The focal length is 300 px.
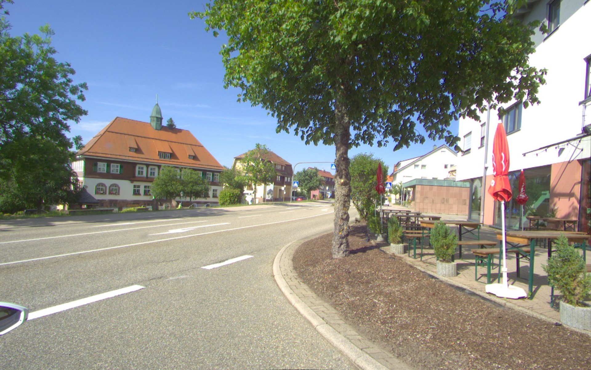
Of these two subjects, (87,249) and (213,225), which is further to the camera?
(213,225)

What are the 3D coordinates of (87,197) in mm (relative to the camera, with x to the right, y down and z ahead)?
(-31936, 974, 46377)

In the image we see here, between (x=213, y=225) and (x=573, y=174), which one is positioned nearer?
(x=573, y=174)

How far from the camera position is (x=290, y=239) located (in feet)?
35.1

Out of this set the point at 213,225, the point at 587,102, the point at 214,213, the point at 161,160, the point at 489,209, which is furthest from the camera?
the point at 161,160

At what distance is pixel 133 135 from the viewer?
200 feet

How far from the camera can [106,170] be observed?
179ft

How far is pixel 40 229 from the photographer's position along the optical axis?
35.8 ft

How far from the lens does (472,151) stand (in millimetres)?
18390

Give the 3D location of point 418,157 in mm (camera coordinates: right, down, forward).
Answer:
(26949, -7001, 66341)

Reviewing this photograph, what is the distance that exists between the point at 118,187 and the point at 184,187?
1308cm

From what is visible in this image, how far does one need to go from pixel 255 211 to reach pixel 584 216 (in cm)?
1932

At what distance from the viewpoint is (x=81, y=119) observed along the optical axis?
1718cm

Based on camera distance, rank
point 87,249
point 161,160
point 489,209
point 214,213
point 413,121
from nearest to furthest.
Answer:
point 413,121 → point 87,249 → point 489,209 → point 214,213 → point 161,160

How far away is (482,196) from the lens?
53.1 feet

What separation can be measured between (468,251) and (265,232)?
720 centimetres

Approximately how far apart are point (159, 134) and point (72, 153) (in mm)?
52328

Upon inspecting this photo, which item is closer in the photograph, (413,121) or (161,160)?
(413,121)

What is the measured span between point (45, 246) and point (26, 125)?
9.77 m

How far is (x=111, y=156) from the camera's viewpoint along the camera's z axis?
54.5 meters

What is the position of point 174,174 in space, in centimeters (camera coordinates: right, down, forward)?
(-2153, -270, 5342)

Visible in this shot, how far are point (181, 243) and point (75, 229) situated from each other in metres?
5.14

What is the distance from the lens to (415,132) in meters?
6.80
